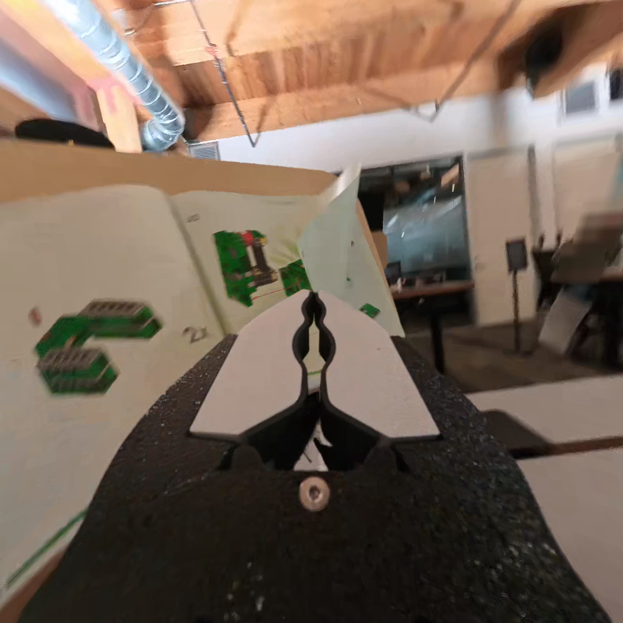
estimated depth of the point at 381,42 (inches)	112.7
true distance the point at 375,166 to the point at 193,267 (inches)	159.7
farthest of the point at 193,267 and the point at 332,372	point at 193,267
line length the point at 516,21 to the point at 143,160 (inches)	184.8
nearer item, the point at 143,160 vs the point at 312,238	point at 312,238
